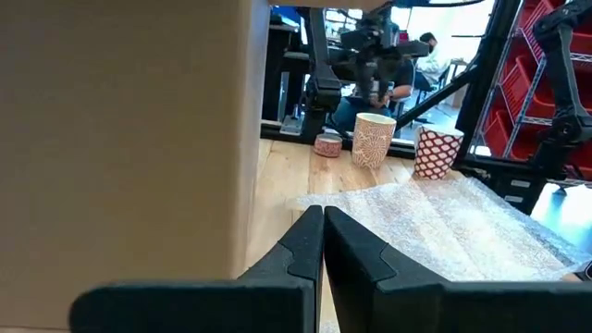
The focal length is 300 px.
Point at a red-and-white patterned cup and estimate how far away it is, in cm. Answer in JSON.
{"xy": [438, 140], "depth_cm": 59.2}
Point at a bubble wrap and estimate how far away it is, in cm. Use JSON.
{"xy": [445, 220], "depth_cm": 47.5}
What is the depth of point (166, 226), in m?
0.17
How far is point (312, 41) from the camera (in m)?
0.69
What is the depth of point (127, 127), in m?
0.15
